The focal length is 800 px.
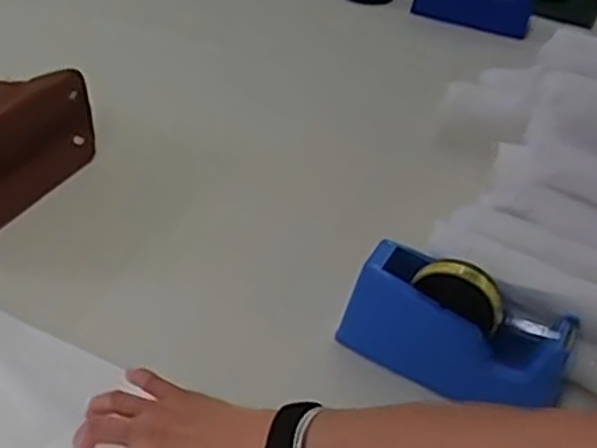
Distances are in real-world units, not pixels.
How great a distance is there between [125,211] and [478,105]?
1.569 feet

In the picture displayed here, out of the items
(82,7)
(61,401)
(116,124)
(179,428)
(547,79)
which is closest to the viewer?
(179,428)

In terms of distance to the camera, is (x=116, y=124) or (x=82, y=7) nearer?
(x=116, y=124)

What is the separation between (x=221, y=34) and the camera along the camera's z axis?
1207 mm

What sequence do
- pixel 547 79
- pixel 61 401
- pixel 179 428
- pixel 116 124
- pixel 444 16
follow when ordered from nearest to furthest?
pixel 179 428 < pixel 61 401 < pixel 547 79 < pixel 116 124 < pixel 444 16

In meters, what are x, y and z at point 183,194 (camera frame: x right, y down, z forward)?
(-0.151, -0.038, 1.044)

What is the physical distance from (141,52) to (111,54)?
4.8cm

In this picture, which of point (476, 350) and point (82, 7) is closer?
point (476, 350)

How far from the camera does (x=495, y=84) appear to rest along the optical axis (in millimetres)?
1062

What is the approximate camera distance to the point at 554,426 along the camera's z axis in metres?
0.393

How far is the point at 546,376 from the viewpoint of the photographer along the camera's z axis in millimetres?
676

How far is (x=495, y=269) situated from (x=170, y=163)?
47.8 centimetres

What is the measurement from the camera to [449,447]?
1.393 feet

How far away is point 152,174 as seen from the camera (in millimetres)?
1027

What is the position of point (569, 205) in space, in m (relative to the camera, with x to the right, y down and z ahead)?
(0.257, -0.017, 0.766)

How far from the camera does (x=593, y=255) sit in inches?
29.28

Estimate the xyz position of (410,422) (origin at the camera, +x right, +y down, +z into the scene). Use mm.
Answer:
(64, 114, 458)

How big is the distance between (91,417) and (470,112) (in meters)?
0.666

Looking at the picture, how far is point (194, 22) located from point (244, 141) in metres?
0.195

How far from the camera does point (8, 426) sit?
627 millimetres

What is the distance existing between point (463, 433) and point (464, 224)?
37.3cm

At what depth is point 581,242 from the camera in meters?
0.752

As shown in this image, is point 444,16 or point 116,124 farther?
point 444,16
